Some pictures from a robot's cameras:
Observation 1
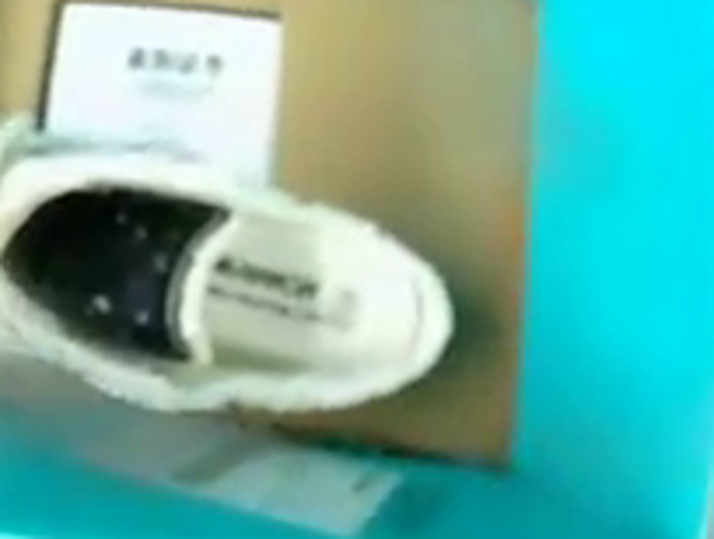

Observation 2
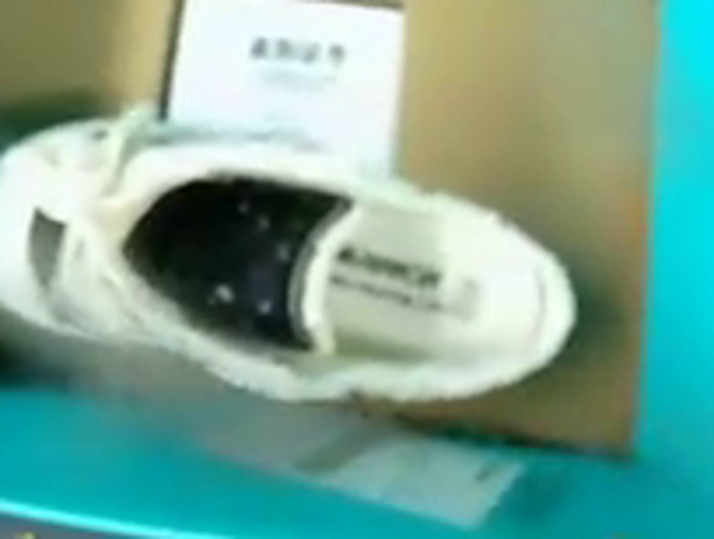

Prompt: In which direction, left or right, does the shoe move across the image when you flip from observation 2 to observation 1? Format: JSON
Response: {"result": "left"}

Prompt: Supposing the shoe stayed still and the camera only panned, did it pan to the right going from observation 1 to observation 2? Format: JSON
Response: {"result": "no"}

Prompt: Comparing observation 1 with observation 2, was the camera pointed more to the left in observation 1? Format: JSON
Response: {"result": "no"}

